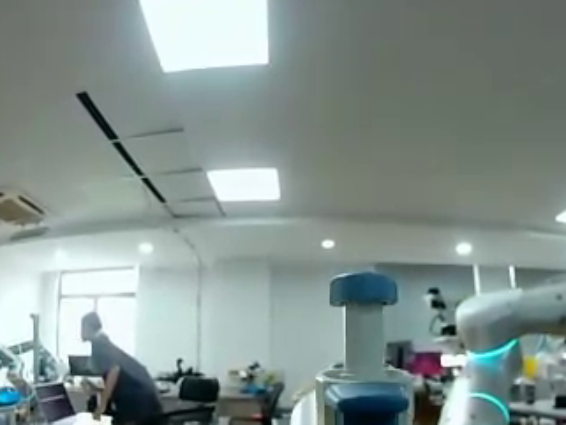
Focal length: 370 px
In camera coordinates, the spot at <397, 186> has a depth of 3.35 m.
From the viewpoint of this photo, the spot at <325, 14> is 1.64 m away.
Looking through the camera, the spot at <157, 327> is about 5.10 m away.
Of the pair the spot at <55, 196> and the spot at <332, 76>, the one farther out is the spot at <55, 196>.
